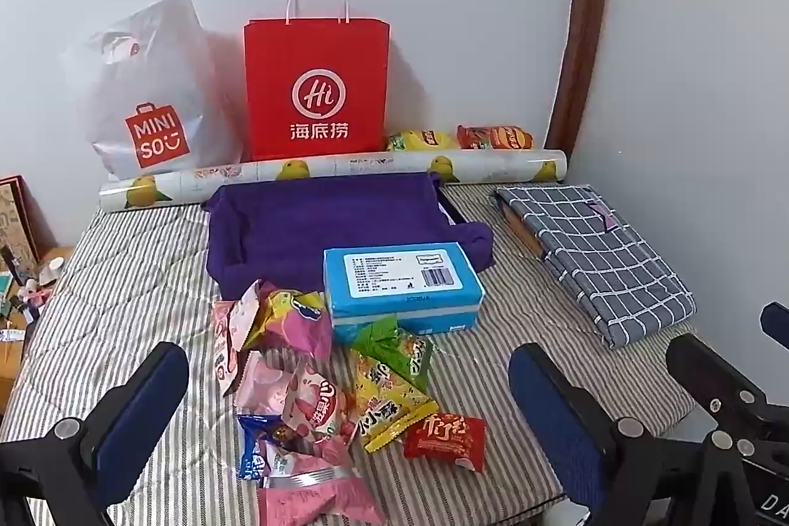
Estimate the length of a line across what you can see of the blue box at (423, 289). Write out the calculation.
Real size ≈ 15.9 cm
Endpoints: (325, 296), (482, 286)
Apparent size = sqrt((482 - 325)^2 + (296 - 286)^2) = 157 px
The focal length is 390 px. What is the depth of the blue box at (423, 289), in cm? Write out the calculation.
Depth = focal length * real size / apparent size = 390 * 15.9 / 157 = 39.5 cm
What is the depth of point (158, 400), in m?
0.085
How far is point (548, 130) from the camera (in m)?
0.832
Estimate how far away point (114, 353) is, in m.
0.344
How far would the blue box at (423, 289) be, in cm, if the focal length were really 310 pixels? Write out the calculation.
Depth = focal length * real size / apparent size = 310 * 15.9 / 157 = 31.4 cm
